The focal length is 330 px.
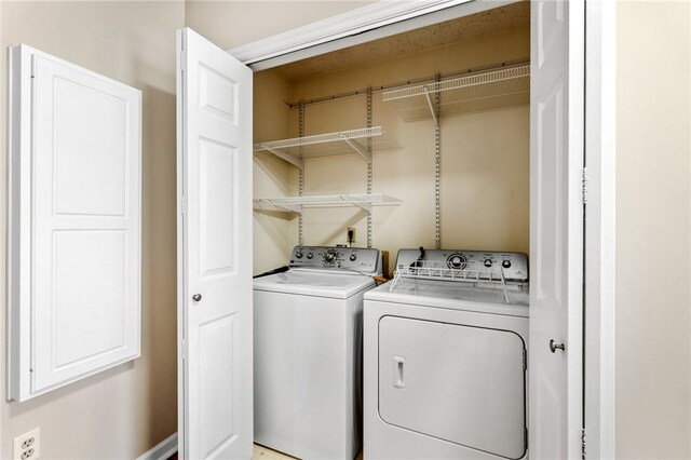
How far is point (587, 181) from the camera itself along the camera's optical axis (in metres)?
0.74

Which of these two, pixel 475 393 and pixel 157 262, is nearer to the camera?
pixel 475 393

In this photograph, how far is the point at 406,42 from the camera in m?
2.20

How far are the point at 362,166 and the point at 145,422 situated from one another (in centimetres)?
200

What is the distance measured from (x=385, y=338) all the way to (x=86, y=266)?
132 cm

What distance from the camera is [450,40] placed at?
219 centimetres

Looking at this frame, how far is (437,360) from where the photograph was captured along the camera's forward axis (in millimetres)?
1495

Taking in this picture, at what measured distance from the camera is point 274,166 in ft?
8.52

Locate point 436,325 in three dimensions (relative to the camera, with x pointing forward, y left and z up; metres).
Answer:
(1.49, -0.41, -0.43)

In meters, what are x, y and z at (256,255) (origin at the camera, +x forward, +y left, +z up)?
(2.36, 0.63, -0.18)

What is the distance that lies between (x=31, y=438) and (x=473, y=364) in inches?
67.7

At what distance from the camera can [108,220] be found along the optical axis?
142cm

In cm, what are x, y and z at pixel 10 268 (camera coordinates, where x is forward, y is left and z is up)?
(116, 116, -13)

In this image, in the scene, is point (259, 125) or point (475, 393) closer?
point (475, 393)

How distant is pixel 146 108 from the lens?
5.35 ft

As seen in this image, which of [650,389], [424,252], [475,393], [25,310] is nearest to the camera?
[650,389]

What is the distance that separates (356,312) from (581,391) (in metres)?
1.14

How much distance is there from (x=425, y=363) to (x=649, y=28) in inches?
52.9

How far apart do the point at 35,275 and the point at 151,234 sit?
516 millimetres

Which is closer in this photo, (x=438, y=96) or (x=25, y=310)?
(x=25, y=310)

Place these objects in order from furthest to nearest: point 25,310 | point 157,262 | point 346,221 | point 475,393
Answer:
point 346,221, point 157,262, point 475,393, point 25,310

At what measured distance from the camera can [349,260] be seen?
2.26 meters

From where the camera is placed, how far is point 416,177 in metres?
2.34
